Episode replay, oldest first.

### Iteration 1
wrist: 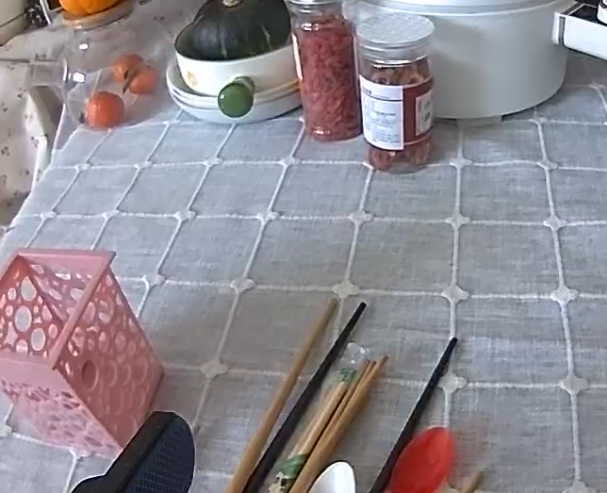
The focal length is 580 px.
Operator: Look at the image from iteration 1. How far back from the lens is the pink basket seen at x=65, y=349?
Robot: 10.4 inches
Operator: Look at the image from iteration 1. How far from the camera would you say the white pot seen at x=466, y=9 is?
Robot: 16.4 inches

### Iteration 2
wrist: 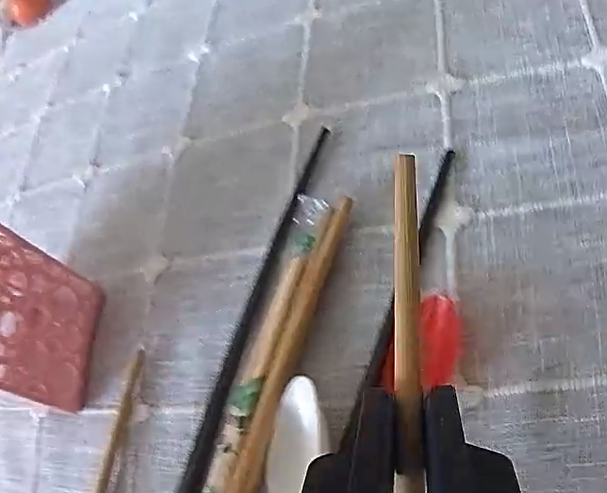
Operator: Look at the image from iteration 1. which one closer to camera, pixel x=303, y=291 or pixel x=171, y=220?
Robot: Pixel x=303, y=291

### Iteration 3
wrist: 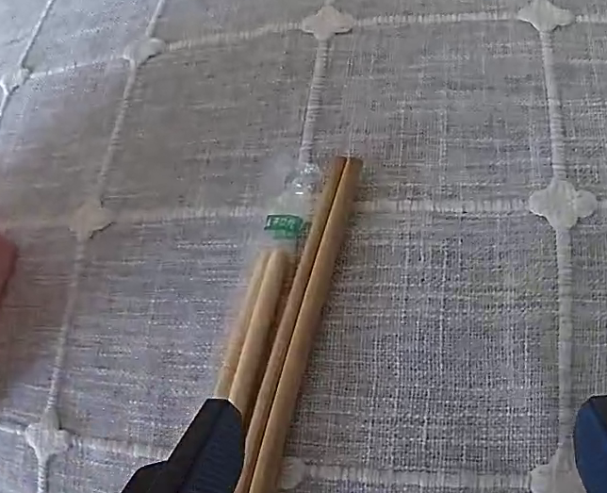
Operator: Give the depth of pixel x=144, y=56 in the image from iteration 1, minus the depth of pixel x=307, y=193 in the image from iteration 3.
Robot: 17.4 inches
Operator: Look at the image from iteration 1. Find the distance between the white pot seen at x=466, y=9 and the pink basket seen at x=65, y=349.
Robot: 14.5 inches

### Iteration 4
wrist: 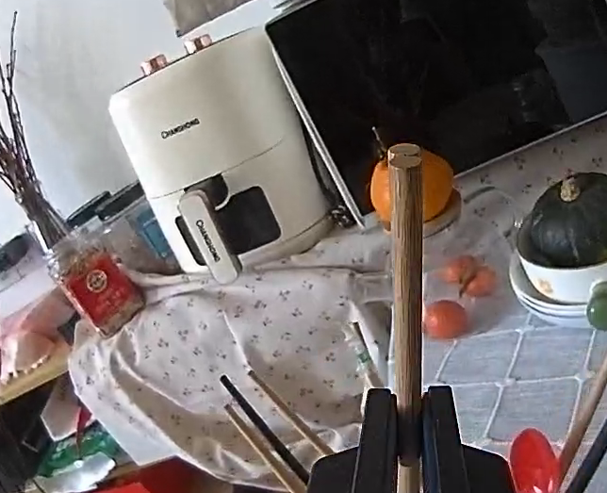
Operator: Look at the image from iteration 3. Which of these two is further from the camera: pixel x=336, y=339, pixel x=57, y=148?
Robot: Pixel x=57, y=148
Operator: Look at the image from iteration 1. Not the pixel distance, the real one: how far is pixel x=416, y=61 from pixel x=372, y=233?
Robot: 5.1 inches
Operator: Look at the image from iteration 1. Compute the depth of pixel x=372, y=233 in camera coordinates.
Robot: 16.7 inches
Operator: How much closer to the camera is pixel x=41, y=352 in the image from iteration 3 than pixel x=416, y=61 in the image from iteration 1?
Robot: 9.1 inches
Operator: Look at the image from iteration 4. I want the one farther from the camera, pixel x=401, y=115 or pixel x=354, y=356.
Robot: Pixel x=354, y=356
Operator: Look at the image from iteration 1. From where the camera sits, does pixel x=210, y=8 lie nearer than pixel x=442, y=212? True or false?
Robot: False
